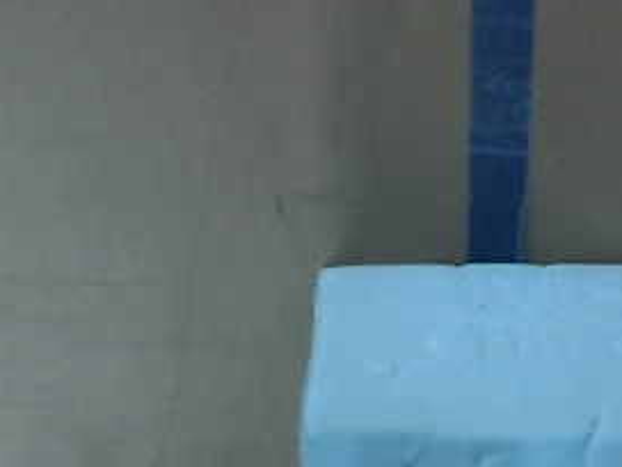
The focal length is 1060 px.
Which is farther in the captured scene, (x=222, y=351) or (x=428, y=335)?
(x=222, y=351)

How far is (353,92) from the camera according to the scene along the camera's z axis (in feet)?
0.563

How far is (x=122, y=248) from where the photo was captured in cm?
18.3

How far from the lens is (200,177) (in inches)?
7.00

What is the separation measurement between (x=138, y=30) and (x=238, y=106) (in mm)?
19

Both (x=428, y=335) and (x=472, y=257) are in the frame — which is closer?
(x=428, y=335)

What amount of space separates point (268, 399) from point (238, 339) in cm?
1.3

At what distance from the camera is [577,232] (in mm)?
177

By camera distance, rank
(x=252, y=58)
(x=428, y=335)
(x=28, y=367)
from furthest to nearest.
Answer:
(x=28, y=367) → (x=252, y=58) → (x=428, y=335)

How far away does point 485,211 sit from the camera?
6.95 inches

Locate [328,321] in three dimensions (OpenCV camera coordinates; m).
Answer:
(0.003, 0.013, 0.155)

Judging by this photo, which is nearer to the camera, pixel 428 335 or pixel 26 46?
pixel 428 335

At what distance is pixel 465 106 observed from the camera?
171 mm

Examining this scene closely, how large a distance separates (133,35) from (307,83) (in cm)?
2.8

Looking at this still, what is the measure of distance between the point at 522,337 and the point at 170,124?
0.067 meters

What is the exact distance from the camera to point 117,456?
196mm

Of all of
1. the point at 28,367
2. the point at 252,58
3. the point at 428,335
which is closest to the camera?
the point at 428,335

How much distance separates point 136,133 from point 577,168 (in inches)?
2.85

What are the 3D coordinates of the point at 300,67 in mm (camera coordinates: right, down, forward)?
(-2, -26, 171)

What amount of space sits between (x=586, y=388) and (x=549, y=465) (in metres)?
0.014

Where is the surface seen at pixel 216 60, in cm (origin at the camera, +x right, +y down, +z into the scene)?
(-1.5, -2.7, 17.1)

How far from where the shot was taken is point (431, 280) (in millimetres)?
170

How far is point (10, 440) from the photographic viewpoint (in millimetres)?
196
